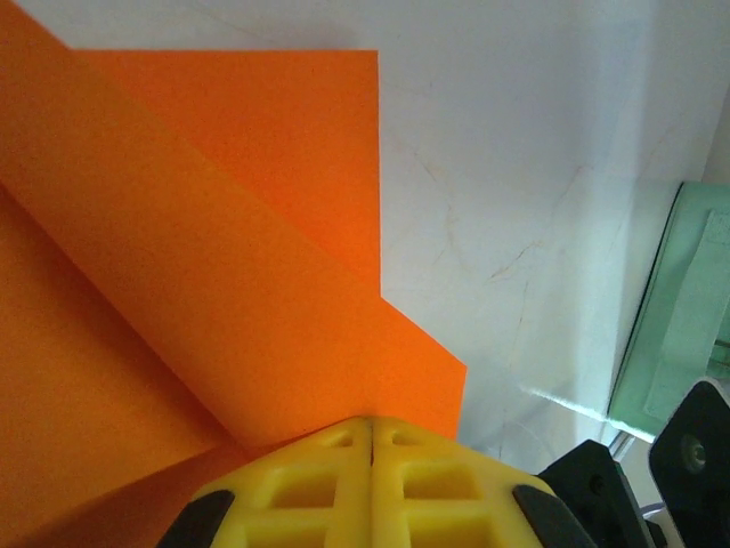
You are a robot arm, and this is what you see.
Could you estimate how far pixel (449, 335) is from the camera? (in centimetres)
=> ~15.8 cm
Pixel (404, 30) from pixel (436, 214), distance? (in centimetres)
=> ~5.0 cm
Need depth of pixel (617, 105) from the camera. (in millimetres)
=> ~230 mm
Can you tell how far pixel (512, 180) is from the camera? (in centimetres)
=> ~16.3 cm
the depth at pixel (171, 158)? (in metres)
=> ~0.061 m
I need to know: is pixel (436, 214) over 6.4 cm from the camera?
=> Yes
